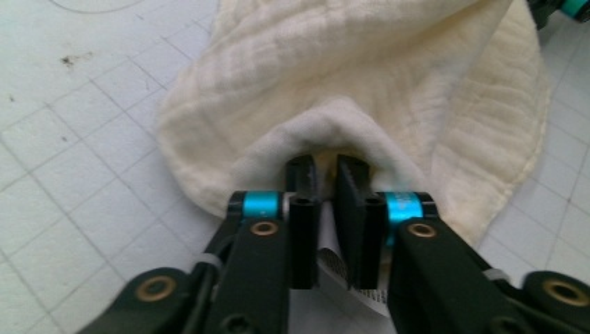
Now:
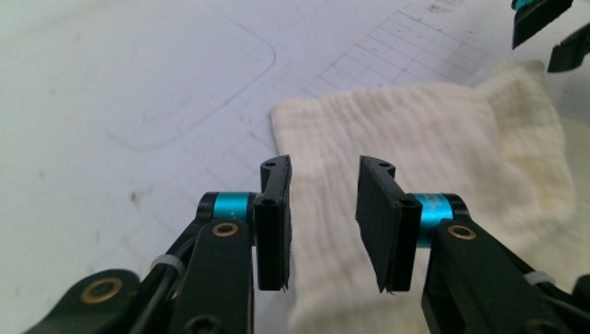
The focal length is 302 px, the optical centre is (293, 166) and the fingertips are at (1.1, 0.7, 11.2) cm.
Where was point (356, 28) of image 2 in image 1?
out of view
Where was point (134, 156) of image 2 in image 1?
[73, 20]
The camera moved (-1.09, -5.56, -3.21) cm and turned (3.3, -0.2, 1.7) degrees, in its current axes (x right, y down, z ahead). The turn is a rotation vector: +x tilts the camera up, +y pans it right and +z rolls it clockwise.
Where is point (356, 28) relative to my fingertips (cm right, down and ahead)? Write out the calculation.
In image 1: out of view, so can't triangulate
Estimated depth ≈ 28.6 cm
Right of the camera = (x - centre x) * depth / focal length = (356 - 293) * 28.6 / 302 = 6.0 cm
Down from the camera = (y - centre y) * depth / focal length = (28 - 166) * 28.6 / 302 = -13.1 cm
Offset = (right, down, depth) - fingertips = (6.0, -13.1, 28.6) - (1.1, 0.7, 11.2) = (4.9, -13.8, 17.4) cm
Between the fingers? no
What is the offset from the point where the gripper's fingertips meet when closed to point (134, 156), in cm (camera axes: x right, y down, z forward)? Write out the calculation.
In image 1: (73, 20)
Lens distortion: small
Without the rotation = (73, 20) rotated by (-3.3, 0.2, -1.7) degrees = (76, 48)
Shift in y = 48 - 156 = -108 px
Pixels from centre = 48 - 166 = -118 px
Depth = (focal length * move down - pixels from centre * move ahead) / shift = (302 * (-5.56) - (-118) * (-3.21)) / (-108) = (-1679.12 - 378.78) / (-108) = -2057.9 / (-108) = 19.1 cm
Right of the camera = (x - centre x) * depth / focal length = (134 - 293) * 19.1 / 302 = -10.1 cm
Down from the camera = (y - centre y) * depth / focal length = (156 - 166) * 19.1 / 302 = -0.6 cm
Offset = (right, down, depth) - fingertips = (-10.1, -0.6, 19.1) - (1.1, 0.7, 11.2) = (-11.2, -1.3, 7.9) cm
Between the fingers? no
